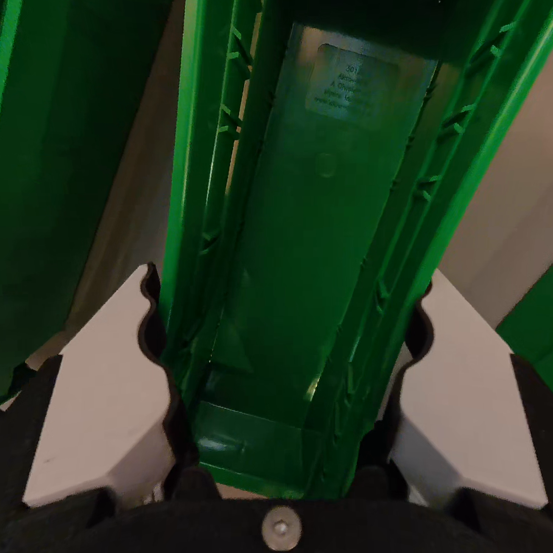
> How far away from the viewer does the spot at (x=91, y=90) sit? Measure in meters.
Roughly 0.149 m.
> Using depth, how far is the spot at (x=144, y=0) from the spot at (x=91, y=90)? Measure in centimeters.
Roughly 4.9 cm.
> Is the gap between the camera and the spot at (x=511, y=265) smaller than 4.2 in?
No.
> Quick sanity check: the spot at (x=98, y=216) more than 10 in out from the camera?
No.
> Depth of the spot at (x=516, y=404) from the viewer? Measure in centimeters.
Roughly 7.0 cm.
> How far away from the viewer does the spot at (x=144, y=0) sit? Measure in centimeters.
Roughly 15.8 cm.
